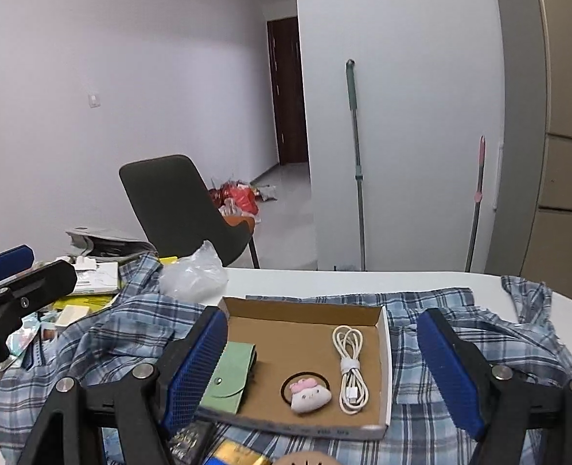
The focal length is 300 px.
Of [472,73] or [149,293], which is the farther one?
[472,73]

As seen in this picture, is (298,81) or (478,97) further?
(298,81)

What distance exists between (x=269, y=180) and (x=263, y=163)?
0.973 feet

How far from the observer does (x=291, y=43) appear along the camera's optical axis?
3471mm

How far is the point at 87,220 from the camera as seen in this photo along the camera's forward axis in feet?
5.025

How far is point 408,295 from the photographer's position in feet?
1.487

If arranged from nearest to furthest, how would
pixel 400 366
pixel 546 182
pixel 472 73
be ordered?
pixel 400 366
pixel 546 182
pixel 472 73

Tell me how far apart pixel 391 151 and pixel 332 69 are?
46.9 centimetres

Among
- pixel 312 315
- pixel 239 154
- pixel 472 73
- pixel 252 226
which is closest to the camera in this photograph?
pixel 312 315

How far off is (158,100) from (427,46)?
188.7cm

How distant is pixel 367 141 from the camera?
1.299 metres

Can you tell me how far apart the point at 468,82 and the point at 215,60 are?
2.432m

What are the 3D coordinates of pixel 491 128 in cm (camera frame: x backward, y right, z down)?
(-105.4, 91.6, -47.8)

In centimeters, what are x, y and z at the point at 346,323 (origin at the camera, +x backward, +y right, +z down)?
(-40.6, 8.4, 13.0)

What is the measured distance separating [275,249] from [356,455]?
1.992 metres

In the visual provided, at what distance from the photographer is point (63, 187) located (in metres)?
1.342

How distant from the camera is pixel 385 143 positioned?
1276 mm

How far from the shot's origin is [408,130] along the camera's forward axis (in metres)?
1.210

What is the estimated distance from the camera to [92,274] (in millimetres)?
505

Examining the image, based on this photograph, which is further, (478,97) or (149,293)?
(478,97)

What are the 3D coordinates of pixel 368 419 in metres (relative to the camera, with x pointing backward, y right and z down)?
(-0.273, 0.085, 0.206)

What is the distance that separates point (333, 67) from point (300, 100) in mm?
2801

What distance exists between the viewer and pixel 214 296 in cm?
52.3
